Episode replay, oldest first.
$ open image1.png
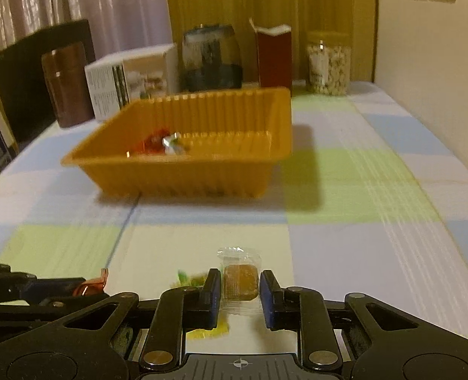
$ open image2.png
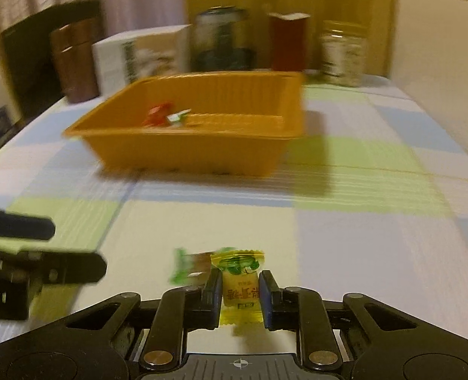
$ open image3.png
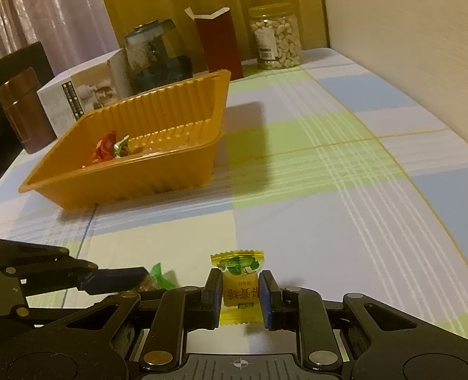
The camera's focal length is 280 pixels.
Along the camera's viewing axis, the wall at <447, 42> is 23.9 cm out.
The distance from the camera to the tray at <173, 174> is 28.1 cm.
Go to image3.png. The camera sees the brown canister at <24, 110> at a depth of 50.2 cm.
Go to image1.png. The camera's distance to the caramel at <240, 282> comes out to 13.4 cm.
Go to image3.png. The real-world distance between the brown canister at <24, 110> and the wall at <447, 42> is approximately 78.8 cm.
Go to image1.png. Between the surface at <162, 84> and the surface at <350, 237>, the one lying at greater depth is the surface at <162, 84>.
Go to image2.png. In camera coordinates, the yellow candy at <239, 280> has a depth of 13.5 cm.
